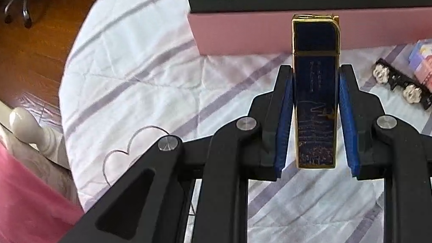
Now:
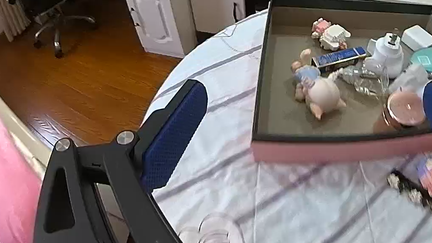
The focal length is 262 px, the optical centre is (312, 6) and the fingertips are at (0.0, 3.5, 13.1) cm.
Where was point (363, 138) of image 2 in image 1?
[338, 3]
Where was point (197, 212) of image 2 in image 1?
[126, 126]
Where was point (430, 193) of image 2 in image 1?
[430, 88]
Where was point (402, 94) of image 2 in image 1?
out of view
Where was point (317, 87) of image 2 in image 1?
out of view
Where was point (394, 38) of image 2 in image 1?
out of view
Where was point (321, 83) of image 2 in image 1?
out of view
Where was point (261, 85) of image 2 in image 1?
out of view
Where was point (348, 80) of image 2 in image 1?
out of view
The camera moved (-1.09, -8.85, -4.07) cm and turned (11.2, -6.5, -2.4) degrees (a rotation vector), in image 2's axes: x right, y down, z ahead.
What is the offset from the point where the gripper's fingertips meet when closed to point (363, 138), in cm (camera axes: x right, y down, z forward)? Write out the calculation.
In image 1: (338, 3)
Lens distortion: too large to triangulate
Estimated depth ≈ 21.5 cm
Right of the camera ≈ 4.7 cm
Down from the camera ≈ 12.1 cm
From the fingertips = (right, down, depth) − fingertips = (4.7, 12.1, 21.5) − (0.0, 3.5, 13.1) = (4.7, 8.6, 8.4) cm
Is that point where the fingertips would close? no
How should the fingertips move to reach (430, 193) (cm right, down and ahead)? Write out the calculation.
In image 1: (430, 88)
Lens distortion: too large to triangulate
Estimated depth ≈ 19.4 cm
Right of the camera ≈ 11.9 cm
Down from the camera ≈ 18.9 cm
From the fingertips = (right, down, depth) − fingertips = (11.9, 18.9, 19.4) − (0.0, 3.5, 13.1) = (11.9, 15.4, 6.3) cm
Is that point where the fingertips would close? no
